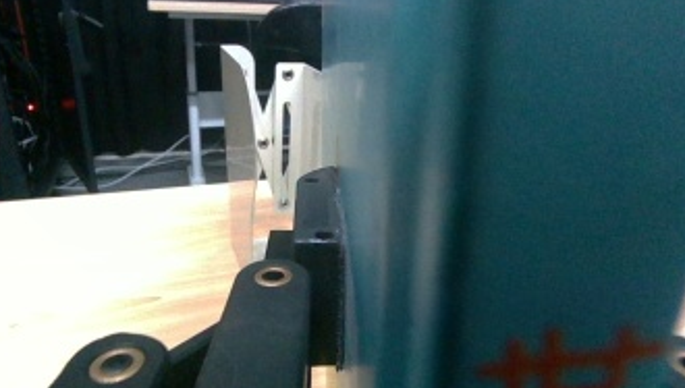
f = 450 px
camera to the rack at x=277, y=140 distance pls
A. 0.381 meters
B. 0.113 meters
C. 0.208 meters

A.

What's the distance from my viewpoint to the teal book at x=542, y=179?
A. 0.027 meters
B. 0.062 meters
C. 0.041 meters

C.

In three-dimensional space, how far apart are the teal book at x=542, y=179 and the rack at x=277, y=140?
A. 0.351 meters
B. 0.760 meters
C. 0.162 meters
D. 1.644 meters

A.

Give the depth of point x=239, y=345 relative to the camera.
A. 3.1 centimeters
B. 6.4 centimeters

B.

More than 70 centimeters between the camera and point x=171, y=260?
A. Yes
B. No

B.

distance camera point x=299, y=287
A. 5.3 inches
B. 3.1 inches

B.

